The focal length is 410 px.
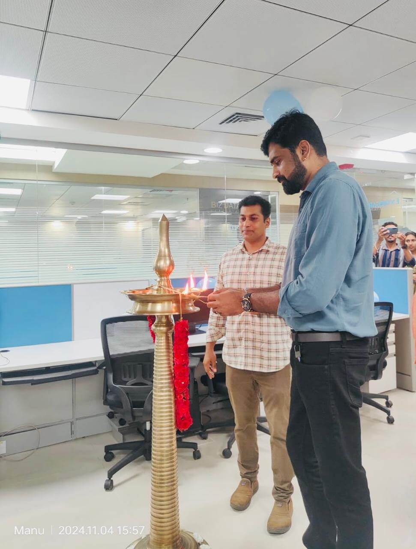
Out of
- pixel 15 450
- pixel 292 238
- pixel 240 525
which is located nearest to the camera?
pixel 292 238

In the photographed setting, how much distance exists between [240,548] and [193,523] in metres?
0.27

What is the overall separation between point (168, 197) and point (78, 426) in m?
2.30

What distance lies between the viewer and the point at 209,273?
437 centimetres

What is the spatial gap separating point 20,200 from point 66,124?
0.72 meters

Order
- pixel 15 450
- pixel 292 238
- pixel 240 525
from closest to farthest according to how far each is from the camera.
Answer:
pixel 292 238 → pixel 240 525 → pixel 15 450

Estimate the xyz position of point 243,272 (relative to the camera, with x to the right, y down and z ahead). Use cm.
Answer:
(18, -1, 208)

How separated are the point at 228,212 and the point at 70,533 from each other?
3.29 m

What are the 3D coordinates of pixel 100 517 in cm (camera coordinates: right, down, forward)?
(-52, 118, 200)

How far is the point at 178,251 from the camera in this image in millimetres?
4250

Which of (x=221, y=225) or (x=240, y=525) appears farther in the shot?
(x=221, y=225)

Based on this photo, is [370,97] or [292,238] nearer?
[292,238]

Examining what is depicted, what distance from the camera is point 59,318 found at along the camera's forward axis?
3.12m

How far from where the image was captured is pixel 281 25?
6.65 feet

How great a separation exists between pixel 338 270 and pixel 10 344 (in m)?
2.56

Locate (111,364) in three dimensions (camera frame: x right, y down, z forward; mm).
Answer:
(-577, 537, 2467)

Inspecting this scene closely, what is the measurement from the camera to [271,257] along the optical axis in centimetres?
206

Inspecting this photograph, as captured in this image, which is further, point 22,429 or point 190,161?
point 190,161

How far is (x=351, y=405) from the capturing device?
3.99 feet

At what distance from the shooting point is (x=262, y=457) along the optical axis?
2.60m

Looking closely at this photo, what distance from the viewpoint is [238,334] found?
2.03 m

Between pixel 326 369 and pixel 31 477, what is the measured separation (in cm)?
204

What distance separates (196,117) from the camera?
10.7 ft
